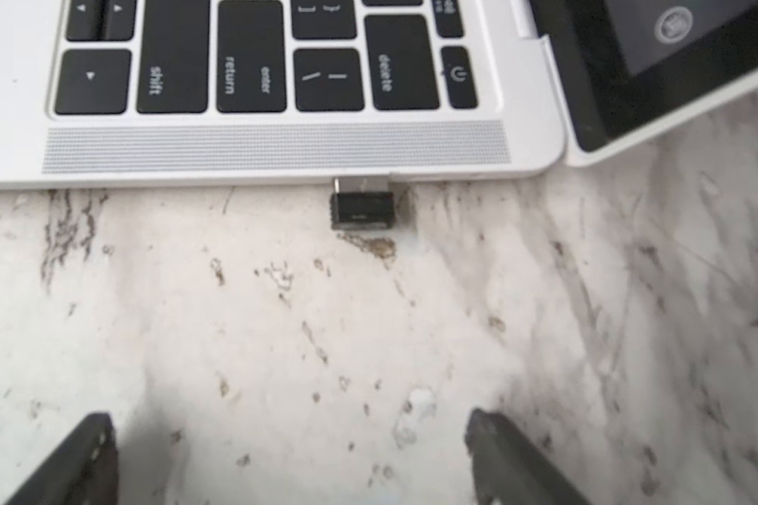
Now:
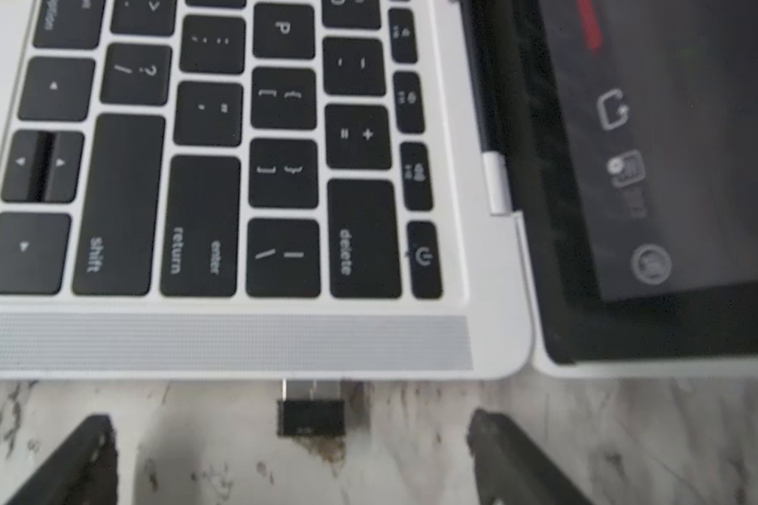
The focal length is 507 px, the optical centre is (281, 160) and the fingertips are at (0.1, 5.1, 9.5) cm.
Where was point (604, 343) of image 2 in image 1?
[634, 112]
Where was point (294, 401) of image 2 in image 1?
[346, 194]
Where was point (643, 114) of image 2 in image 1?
out of view
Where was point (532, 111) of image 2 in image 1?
out of view
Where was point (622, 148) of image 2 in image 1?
out of view
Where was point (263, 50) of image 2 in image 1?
out of view
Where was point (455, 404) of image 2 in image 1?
[496, 209]
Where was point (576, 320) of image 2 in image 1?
[605, 103]
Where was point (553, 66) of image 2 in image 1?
out of view
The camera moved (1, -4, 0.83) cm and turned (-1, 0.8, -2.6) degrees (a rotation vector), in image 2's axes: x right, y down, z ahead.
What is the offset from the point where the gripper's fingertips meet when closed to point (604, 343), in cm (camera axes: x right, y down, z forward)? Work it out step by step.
Same point in image 1: (634, 112)
Lens distortion: small
Without the rotation = (634, 112) rotated by (1, -0.8, 2.6) degrees = (626, 119)
Disparity in y = 119 - 343 = -224 px
Pixels from centre = 119 - 160 = -41 px
Depth = (focal length · move down - pixels from centre · move ahead) / disparity = (507 · (-4) - (-41) · 0.83) / (-224) = (-2028 - (-34.03)) / (-224) = -1993.97 / (-224) = 8.9 cm
Right of the camera ≈ 5.7 cm
Down from the camera ≈ 3.0 cm
Offset = (right, down, depth) - fingertips = (5.7, 3.0, 8.9) - (0.1, 5.1, 9.5) = (5.6, -2.1, -0.6) cm
Between the fingers? no
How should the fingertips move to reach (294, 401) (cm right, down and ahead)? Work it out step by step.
Same point in image 1: (346, 194)
Lens distortion: small
Without the rotation = (346, 194) rotated by (1, -0.8, 2.6) degrees = (337, 188)
Disparity in y = 188 - 401 = -213 px
Pixels from centre = 188 - 160 = 28 px
Depth = (focal length · move down - pixels from centre · move ahead) / disparity = (507 · (-4) - 28 · 0.83) / (-213) = (-2028 - 23.24) / (-213) = -2051.24 / (-213) = 9.6 cm
Right of the camera ≈ 0.2 cm
Down from the camera ≈ 4.3 cm
Offset = (right, down, depth) - fingertips = (0.2, 4.3, 9.6) - (0.1, 5.1, 9.5) = (0.1, -0.8, 0.1) cm
Between the fingers? yes
